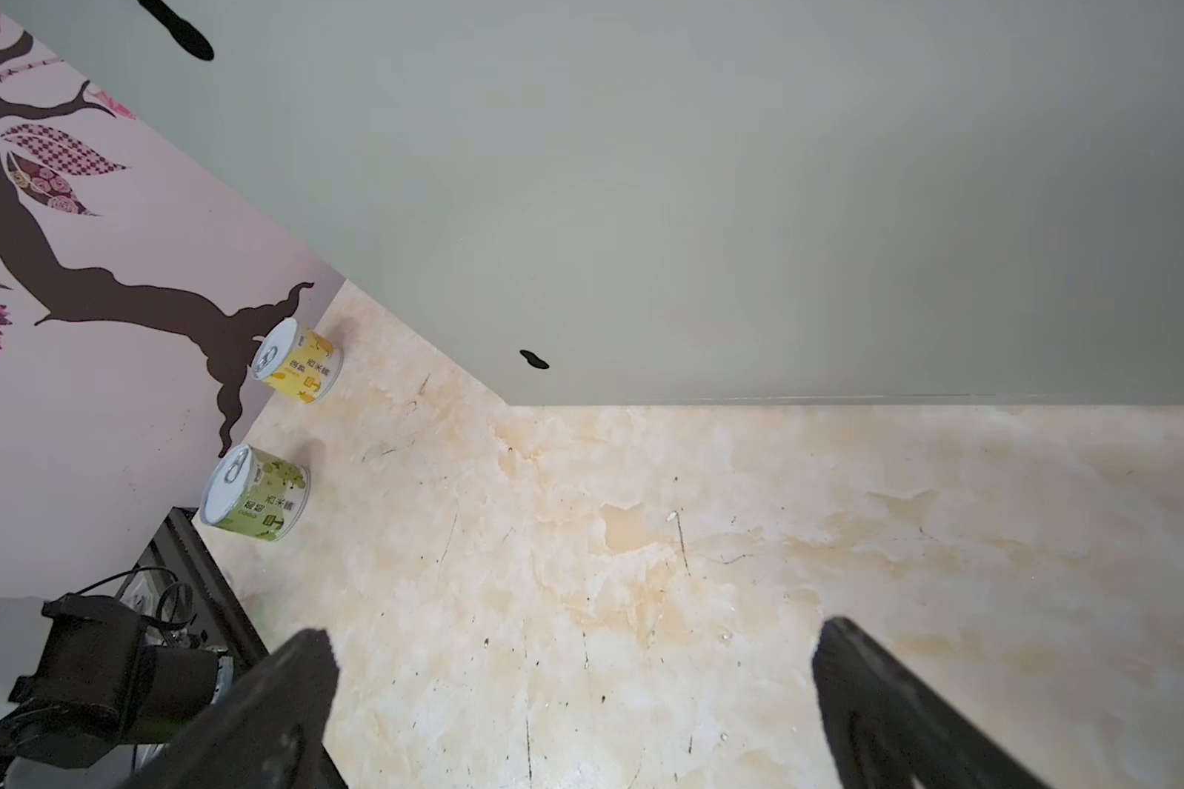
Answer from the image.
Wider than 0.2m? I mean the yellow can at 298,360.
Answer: no
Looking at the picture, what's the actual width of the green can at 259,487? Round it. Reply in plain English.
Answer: The green can at 259,487: about 0.10m.
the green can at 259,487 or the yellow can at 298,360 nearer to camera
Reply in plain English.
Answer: The closer one is the green can.
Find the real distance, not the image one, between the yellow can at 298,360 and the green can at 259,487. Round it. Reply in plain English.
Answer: 0.14m
